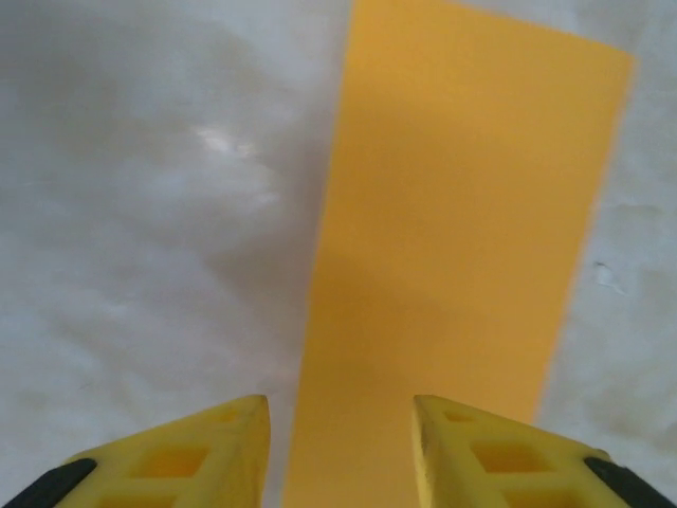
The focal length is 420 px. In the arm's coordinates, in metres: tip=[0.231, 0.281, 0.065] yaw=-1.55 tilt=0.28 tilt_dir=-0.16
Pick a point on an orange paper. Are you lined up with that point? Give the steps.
Orange paper: at (478, 116)
Going straight down, the gripper lands at: (331, 328)
Error right in the image ~ 0.051 m
Error up in the image ~ 0.074 m
Image right, in the arm's axes = (cos(yaw), sin(yaw)) = (cos(-1.55), sin(-1.55)) = (0.021, -1.000)
Image up, in the arm's axes = (-sin(yaw), cos(yaw)) = (1.000, 0.021)
Move = error right * image right + error up * image up = 0.051 * (0.021, -1.000) + 0.074 * (1.000, 0.021) = (0.075, -0.049) m
Goal = tip + move = (0.231, 0.281) + (0.075, -0.049) = (0.306, 0.232) m
Length of the move = sqrt(0.075**2 + (-0.049)**2) = 0.090 m
Lined up (within 0.02 m)? 0.090 >= 0.02, so no
